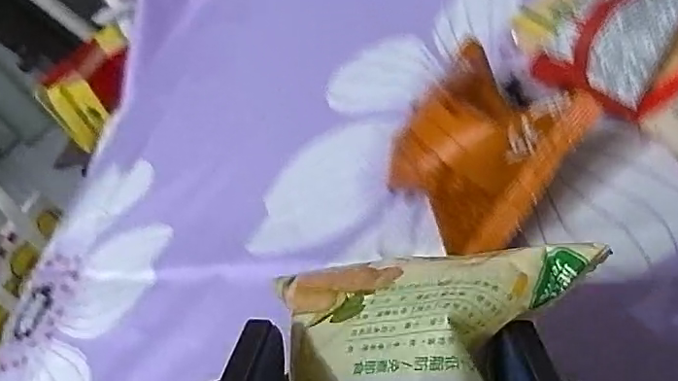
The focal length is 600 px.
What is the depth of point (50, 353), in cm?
31.9
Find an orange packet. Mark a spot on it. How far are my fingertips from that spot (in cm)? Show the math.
Where the fingertips would meet: at (391, 348), depth: about 12.9 cm
Orange packet: at (486, 158), depth: about 20.3 cm
Forward = object depth - fingertip depth = 20.3 - 12.9 = 7.4 cm
Right of the fingertips: about 3.3 cm
Down from the fingertips: about -4.5 cm
Distance = sqrt(forward^2 + right^2 + down^2) = sqrt(7.4^2 + 3.3^2 + (-4.5)^2) = 9.3 cm
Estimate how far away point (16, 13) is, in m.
1.073
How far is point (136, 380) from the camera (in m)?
0.274
